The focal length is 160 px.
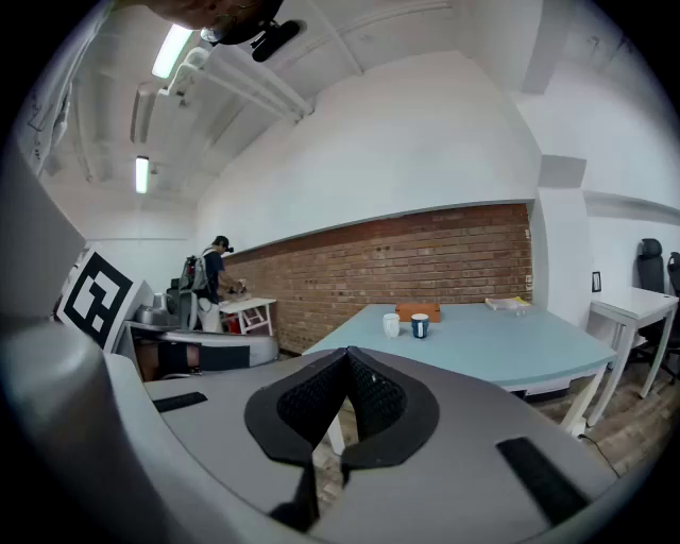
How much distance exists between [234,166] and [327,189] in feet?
7.274

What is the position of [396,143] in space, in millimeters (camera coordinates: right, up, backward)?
(383, 913, -953)

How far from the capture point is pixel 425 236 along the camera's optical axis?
105.3 cm

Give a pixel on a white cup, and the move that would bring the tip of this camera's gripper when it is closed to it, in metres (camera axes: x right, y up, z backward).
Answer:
[392,326], offset (0.219, -0.193, -0.553)

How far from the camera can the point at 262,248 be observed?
76.67 inches

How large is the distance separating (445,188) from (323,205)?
3.031 ft

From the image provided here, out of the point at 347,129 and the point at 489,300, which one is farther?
the point at 347,129

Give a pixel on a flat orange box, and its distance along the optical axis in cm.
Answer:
[414, 308], 80.1 cm

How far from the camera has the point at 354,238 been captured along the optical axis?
52.08 inches

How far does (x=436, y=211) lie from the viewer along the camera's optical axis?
3.283ft

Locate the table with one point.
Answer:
(499, 352)

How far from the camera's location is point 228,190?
7.249ft

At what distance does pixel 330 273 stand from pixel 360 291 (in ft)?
1.072

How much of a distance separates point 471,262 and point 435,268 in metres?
0.252

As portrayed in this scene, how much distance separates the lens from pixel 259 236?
1.766 meters

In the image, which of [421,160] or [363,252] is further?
[363,252]

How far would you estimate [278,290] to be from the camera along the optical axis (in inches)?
72.59

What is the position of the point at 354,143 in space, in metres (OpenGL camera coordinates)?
(0.086, 1.029, -1.109)

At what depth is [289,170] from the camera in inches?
57.92

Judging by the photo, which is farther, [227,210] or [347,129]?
[227,210]
